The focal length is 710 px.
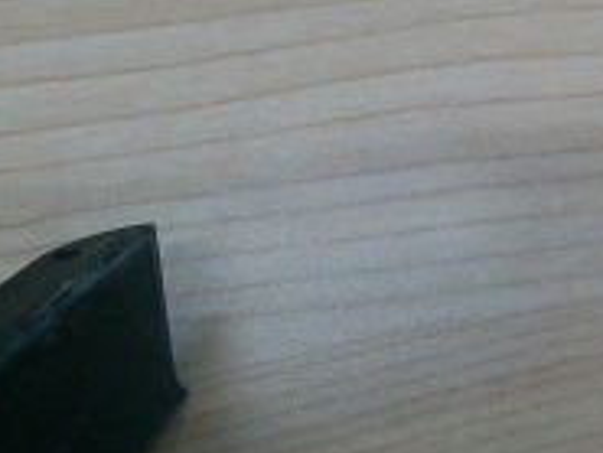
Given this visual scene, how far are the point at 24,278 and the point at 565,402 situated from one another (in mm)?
65

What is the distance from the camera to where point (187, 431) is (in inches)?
3.85

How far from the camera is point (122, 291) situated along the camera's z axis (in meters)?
0.08

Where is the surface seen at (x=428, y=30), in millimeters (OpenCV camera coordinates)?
(22, -33, 118)

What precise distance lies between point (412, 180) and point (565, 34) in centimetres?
3.8

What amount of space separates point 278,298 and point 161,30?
0.05m

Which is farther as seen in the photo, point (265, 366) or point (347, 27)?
point (347, 27)

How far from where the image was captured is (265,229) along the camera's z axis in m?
0.11

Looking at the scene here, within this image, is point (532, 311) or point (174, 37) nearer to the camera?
point (532, 311)

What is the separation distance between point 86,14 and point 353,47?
0.05 metres

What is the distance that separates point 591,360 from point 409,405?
0.03m

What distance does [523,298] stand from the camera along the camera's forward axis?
96mm

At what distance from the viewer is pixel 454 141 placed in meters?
0.11

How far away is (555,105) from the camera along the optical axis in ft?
0.35

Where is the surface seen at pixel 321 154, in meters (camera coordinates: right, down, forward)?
(0.003, -0.011, 0.112)

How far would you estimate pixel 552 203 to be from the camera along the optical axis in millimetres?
101

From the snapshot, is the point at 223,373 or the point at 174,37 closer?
the point at 223,373

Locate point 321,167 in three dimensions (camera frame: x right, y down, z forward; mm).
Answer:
(3, -9, 111)

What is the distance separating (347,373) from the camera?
9.7 centimetres

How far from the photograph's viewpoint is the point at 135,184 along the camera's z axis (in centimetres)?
11.5
